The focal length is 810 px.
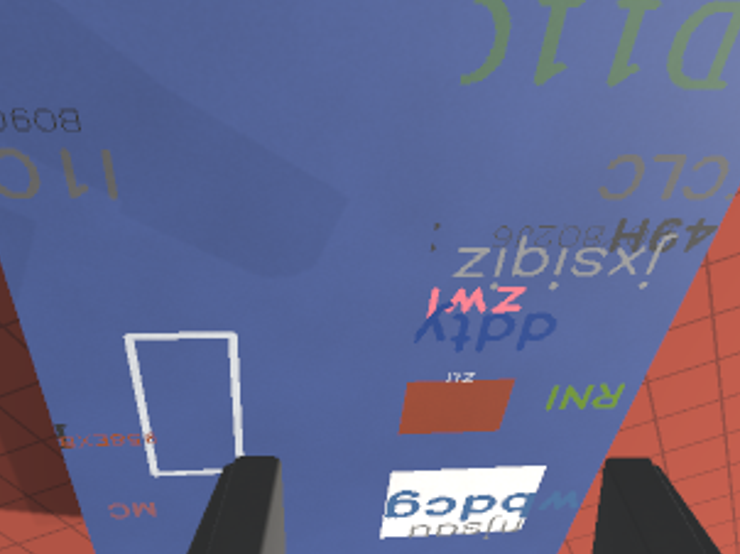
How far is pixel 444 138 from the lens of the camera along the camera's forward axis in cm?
12.7

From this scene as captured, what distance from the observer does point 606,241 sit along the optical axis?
145mm

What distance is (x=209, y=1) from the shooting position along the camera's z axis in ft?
0.357

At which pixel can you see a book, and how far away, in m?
[354,177], 0.130 m

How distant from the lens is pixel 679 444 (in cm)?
24.0

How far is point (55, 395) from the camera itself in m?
0.157

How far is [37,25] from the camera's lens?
108 millimetres

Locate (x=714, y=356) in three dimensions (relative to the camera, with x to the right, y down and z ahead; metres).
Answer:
(0.092, 0.021, 0.213)

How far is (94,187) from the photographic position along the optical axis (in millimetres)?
126

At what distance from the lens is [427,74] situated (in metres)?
0.119
